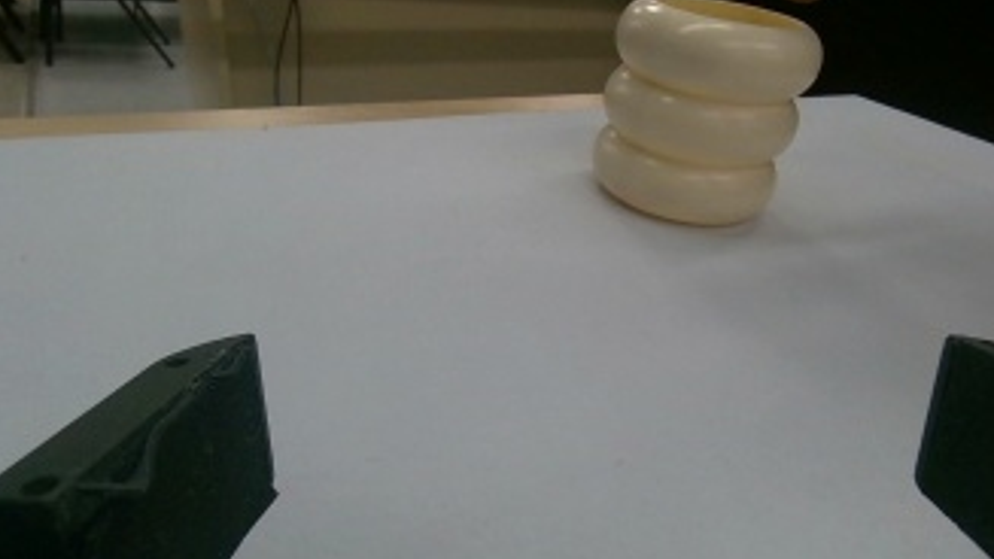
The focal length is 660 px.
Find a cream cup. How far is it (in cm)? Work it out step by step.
Pixel: (706, 110)
Edge pixels: (606, 92), (794, 130)
Apparent size = √((794 - 606)² + (130 - 92)²) = 192 px
Actual size ≈ 9.7 cm
Depth = focal length · actual size / apparent size = 660 · 9.7 / 192 = 33.3 cm
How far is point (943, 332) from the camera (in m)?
0.296
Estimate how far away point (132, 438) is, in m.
0.067
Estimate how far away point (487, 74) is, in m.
1.668
